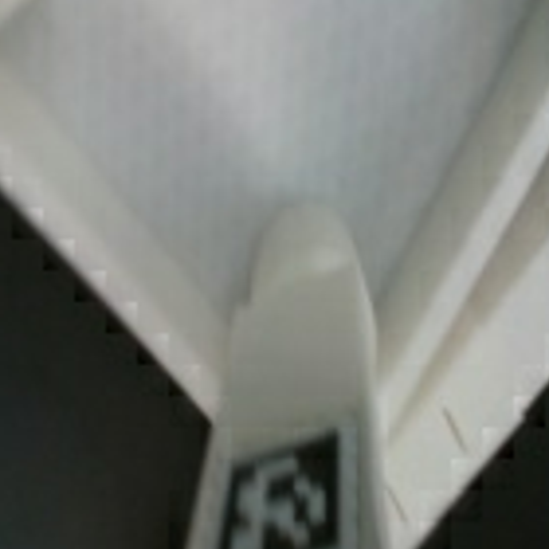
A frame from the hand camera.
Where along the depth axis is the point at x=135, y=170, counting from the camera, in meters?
0.17 m

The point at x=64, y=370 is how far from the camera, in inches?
7 in

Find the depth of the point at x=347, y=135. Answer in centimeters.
17 cm

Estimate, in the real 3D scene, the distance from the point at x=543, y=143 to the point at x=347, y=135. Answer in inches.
2 in

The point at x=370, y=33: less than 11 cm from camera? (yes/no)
No

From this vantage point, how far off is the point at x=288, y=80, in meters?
0.16 m

